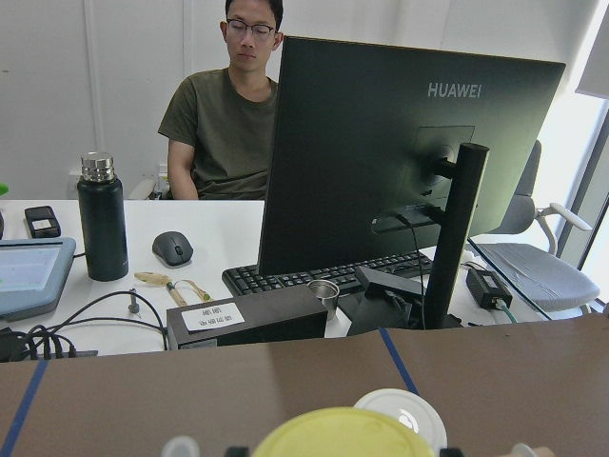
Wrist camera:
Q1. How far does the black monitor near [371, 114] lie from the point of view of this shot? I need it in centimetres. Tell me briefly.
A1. Maybe 56.3 cm.

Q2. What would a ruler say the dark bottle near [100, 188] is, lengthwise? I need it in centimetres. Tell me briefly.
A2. Somewhere around 23.0 cm.

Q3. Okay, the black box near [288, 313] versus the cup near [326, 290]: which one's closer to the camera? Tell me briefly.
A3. The black box.

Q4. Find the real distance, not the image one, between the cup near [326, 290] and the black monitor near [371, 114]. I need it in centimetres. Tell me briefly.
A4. About 33.4 cm, straight-line.

